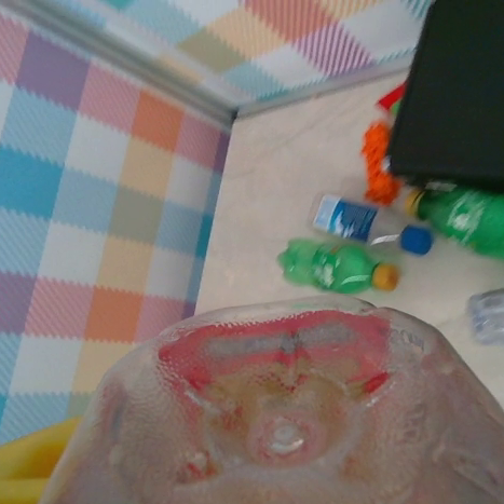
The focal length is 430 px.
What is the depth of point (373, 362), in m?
0.071
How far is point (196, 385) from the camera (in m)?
0.067
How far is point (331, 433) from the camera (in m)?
0.063
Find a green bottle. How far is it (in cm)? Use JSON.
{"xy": [343, 269], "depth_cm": 48.1}
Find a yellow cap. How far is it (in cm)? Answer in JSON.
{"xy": [384, 275], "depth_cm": 45.5}
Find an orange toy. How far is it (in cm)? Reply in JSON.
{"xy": [382, 191], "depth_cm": 50.8}
